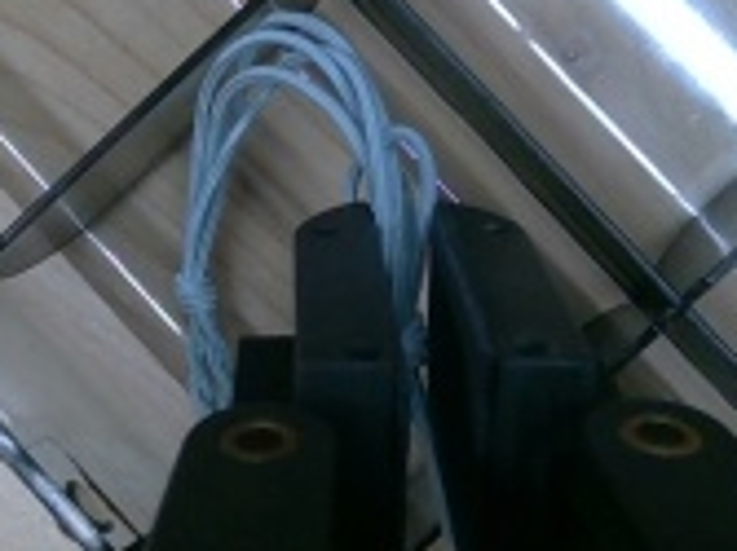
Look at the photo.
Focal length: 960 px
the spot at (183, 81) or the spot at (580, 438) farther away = spot at (183, 81)
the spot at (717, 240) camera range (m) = 0.132
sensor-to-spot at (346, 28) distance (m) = 0.132
